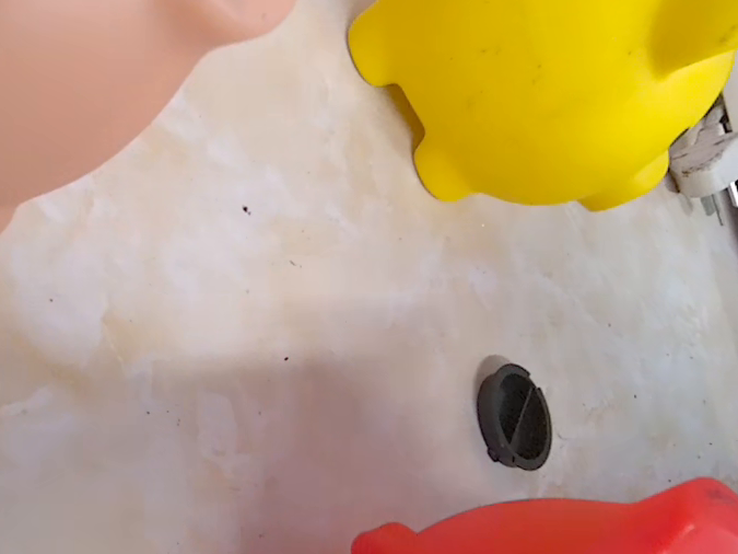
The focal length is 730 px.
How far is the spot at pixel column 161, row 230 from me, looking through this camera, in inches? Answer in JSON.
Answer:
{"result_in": 7.7}
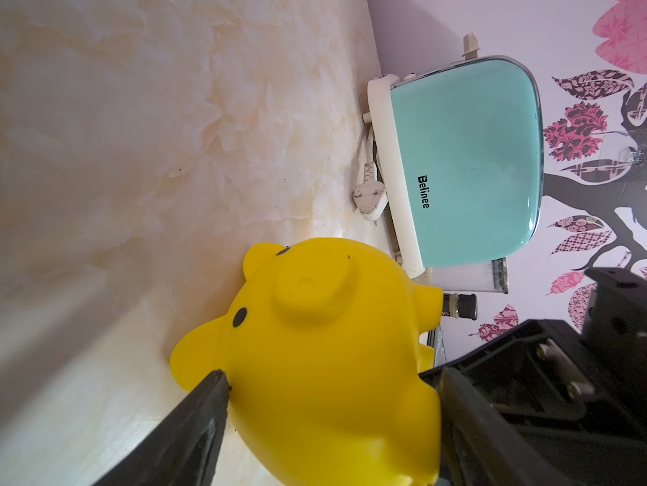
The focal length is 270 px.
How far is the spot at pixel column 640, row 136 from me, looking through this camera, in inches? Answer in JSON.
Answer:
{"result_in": 16.4}
